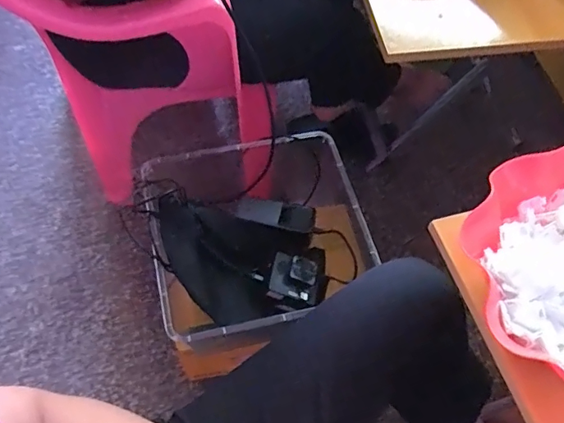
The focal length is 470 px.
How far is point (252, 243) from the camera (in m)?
0.67
